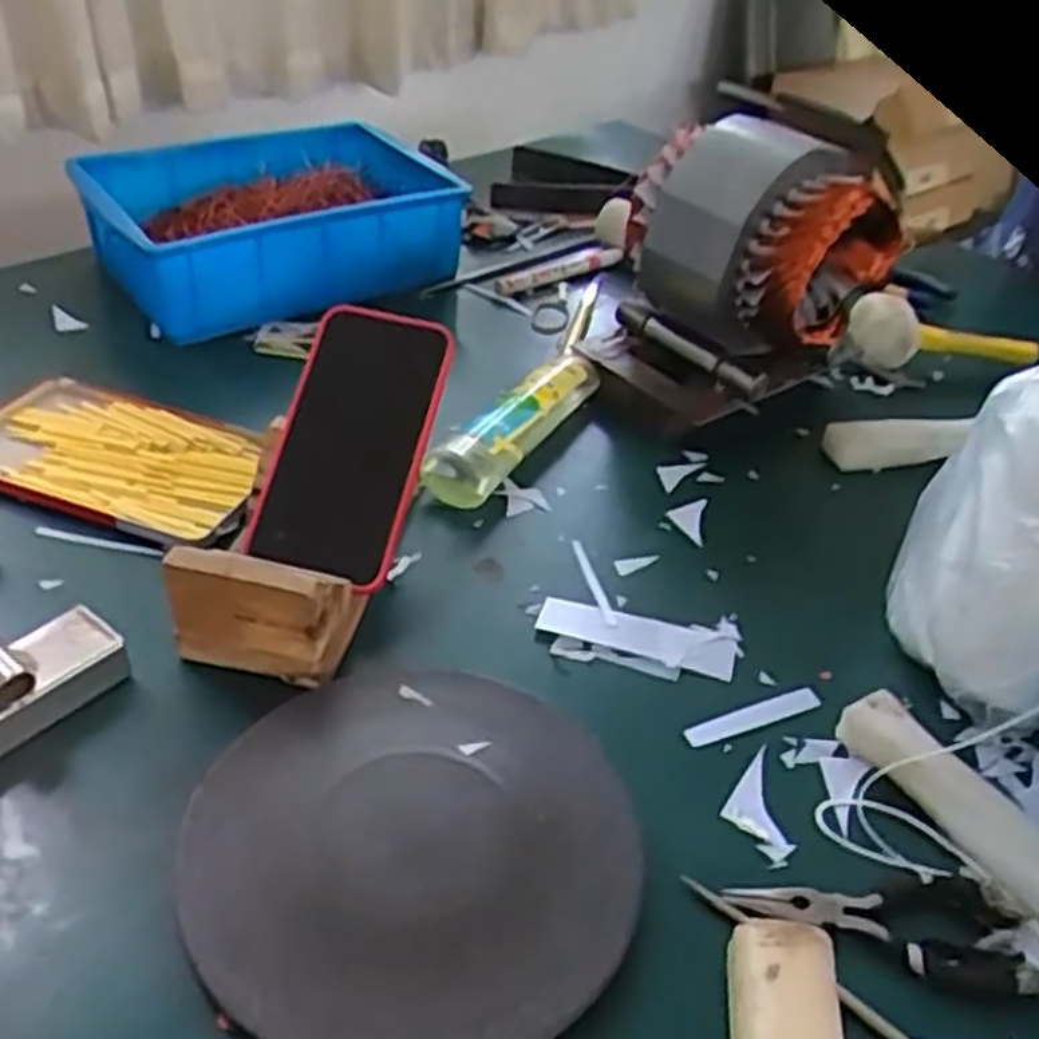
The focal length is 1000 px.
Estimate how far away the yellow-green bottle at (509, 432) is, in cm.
70.2
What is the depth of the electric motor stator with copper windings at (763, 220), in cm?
74.9
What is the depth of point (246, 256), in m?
0.815
